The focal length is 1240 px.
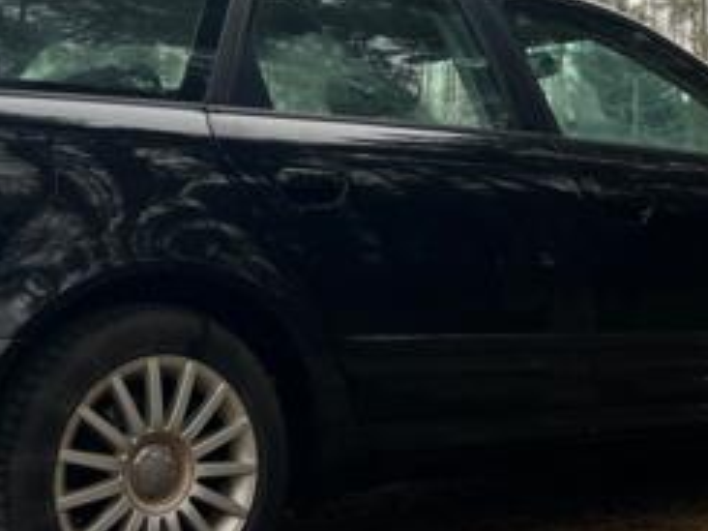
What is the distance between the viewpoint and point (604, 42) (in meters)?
3.94

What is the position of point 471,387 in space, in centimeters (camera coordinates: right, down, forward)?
(31, 32, 334)

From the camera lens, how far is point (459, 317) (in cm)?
331

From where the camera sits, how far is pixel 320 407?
10.2ft

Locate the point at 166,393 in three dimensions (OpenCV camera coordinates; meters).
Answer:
(-0.44, 0.29, 2.90)

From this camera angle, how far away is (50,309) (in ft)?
8.94

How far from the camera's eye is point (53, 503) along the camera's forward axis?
8.96ft

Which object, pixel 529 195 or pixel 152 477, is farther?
pixel 529 195

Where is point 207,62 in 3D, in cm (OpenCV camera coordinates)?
(-37, -52, 311)

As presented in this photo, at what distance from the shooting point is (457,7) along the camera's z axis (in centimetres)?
364

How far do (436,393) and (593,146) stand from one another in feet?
3.05

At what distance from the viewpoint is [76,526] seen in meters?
2.80

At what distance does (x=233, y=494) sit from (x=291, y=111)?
0.96m

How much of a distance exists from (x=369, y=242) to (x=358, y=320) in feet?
0.66

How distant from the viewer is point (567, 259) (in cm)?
352

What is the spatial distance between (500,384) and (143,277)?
1.07m

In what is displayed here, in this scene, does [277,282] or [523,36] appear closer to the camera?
[277,282]

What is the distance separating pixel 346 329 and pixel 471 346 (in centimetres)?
39

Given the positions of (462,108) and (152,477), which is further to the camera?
(462,108)

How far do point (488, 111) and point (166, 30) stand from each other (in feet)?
3.19

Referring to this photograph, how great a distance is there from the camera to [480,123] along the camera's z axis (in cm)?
350
